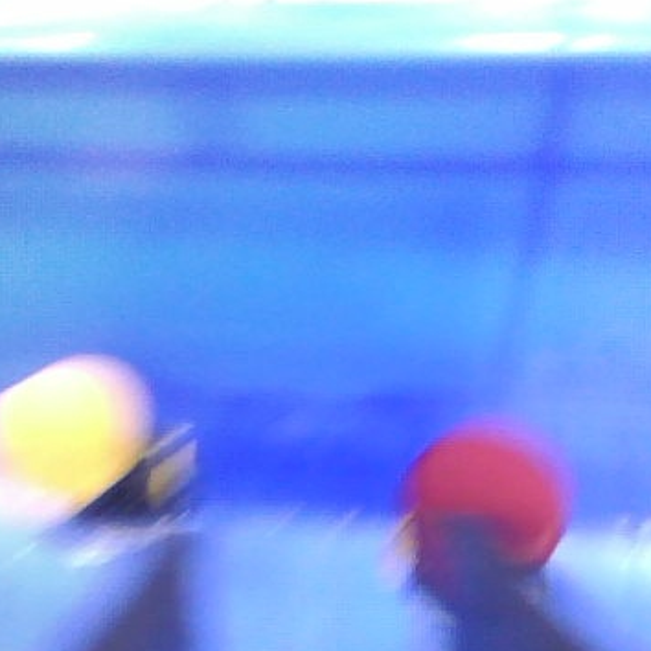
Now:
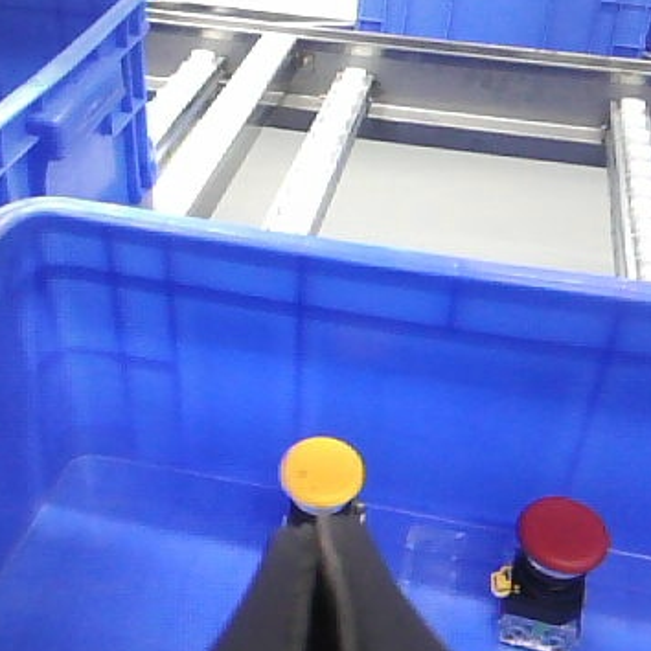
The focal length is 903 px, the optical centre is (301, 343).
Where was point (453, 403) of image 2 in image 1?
[290, 267]
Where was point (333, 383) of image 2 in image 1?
[84, 258]
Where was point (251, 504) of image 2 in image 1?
hidden
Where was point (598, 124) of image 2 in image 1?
out of view
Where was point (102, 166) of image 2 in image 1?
out of view
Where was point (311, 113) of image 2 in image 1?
out of view
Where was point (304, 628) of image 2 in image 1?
on the gripper
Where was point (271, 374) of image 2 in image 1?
out of view
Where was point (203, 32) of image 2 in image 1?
out of view
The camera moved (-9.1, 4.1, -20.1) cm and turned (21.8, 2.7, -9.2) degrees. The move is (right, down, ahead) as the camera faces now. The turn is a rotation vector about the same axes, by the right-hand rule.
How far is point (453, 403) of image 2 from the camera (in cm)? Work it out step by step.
In image 1: (290, 267)
Lens distortion: small
With the camera's turn undone = (290, 267) rotated by (-21.8, -2.7, 9.2) degrees = (230, 613)
Parallax in x = 230 - 453 = -223 px
Pixels from centre = 230 - 301 = -71 px
Depth = (focal length * move right - pixels from centre * move ahead) / parallax = (903 * (-9.1) - (-71) * (-20.1)) / (-223) = (-8217.3 - 1427.1) / (-223) = -9644.4 / (-223) = 43.2 cm
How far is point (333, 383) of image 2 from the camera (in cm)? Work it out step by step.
In image 1: (84, 258)
Lens distortion: small
With the camera's turn undone = (84, 258) rotated by (-21.8, -2.7, 9.2) degrees = (19, 569)
Parallax in x = 19 - 333 = -314 px
Pixels from centre = 19 - 301 = -282 px
Depth = (focal length * move right - pixels from centre * move ahead) / parallax = (903 * (-9.1) - (-282) * (-20.1)) / (-314) = (-8217.3 - 5668.2) / (-314) = -13885.5 / (-314) = 44.2 cm
